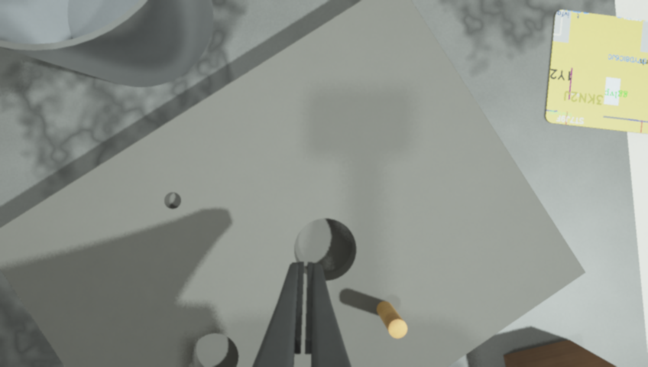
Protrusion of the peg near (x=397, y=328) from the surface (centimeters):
2.4
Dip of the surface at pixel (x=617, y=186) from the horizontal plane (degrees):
0
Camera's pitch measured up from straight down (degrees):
3
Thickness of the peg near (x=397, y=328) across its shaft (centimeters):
0.6
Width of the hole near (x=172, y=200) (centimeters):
0.7
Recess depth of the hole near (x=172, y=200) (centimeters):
0.6
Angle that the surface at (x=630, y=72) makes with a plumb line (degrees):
90
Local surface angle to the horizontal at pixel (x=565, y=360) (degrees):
90
